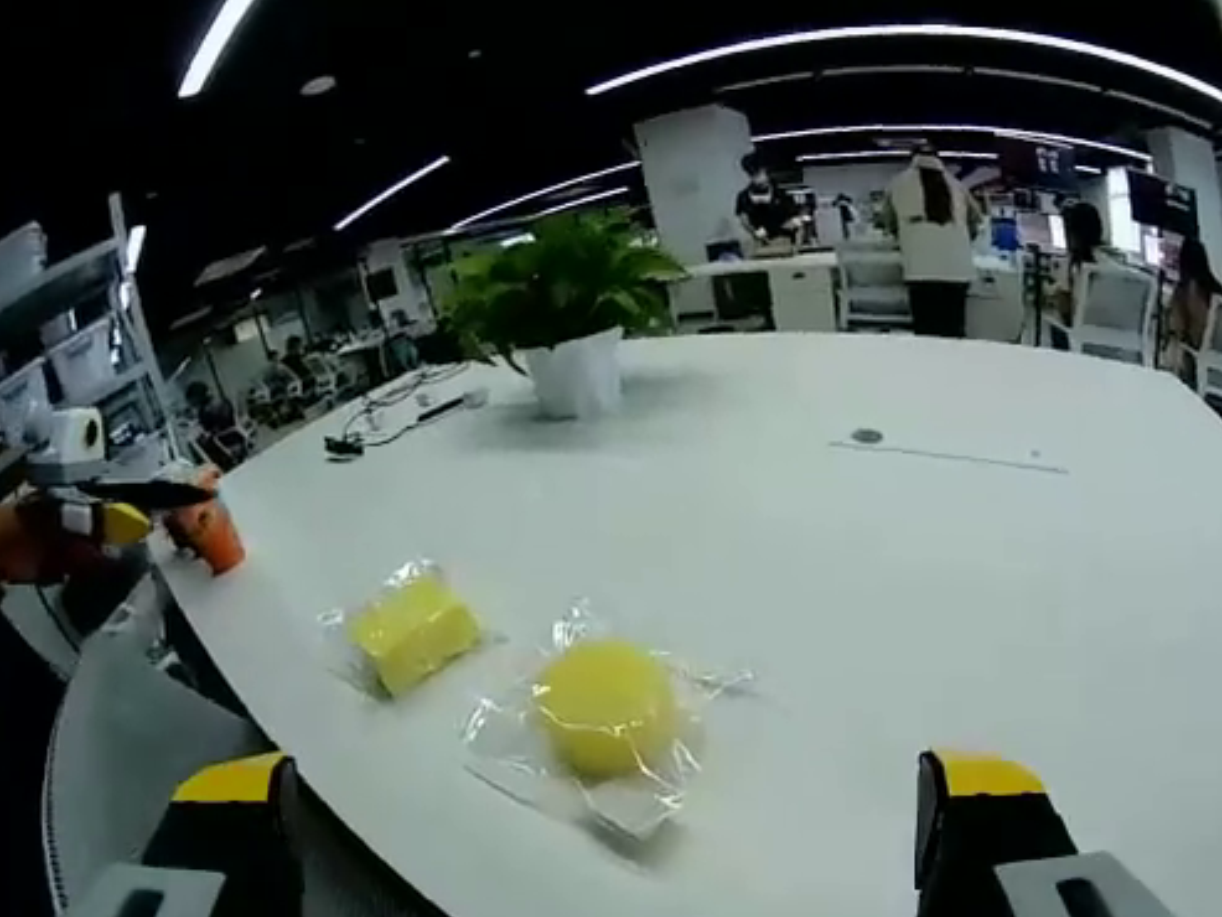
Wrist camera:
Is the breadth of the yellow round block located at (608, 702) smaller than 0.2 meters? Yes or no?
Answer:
Yes.
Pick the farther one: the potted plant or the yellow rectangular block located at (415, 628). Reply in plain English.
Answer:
Comparing how far the potted plant and the yellow rectangular block located at (415, 628) are from the camera, the farther is the potted plant.
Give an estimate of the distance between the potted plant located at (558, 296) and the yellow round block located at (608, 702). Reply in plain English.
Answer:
The Euclidean distance from the potted plant located at (558, 296) to the yellow round block located at (608, 702) measures 0.588 meters.
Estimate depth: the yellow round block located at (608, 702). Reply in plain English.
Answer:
Judging by eye, the yellow round block located at (608, 702) is 0.268 meters from the camera.
